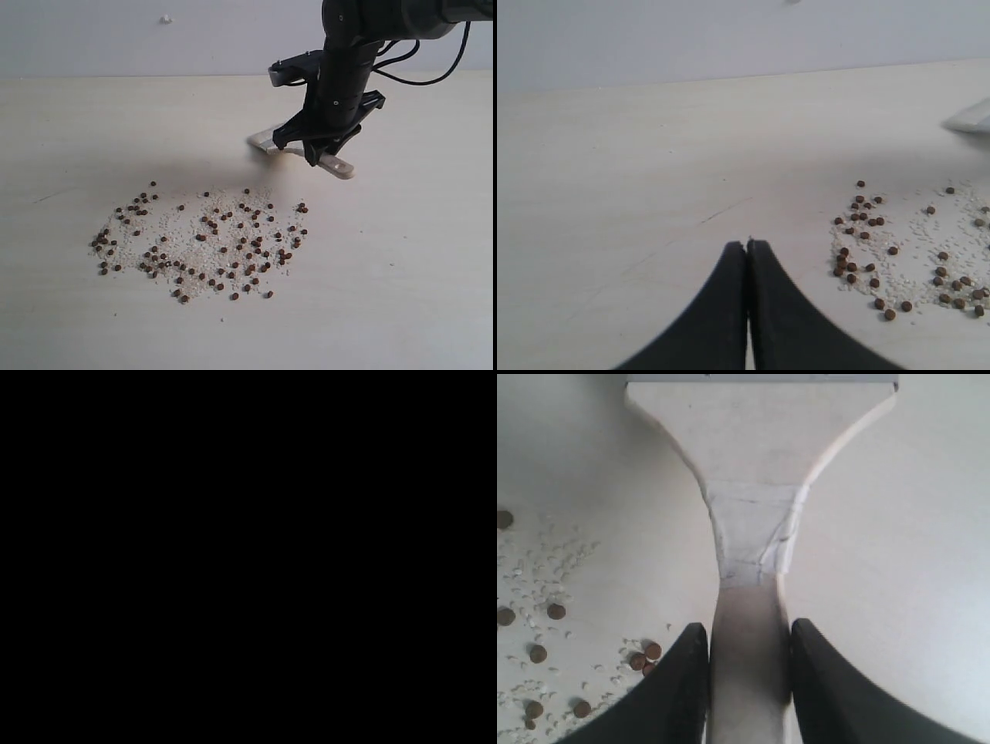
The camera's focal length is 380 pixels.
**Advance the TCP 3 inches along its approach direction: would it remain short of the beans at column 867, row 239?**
yep

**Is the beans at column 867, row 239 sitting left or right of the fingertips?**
right

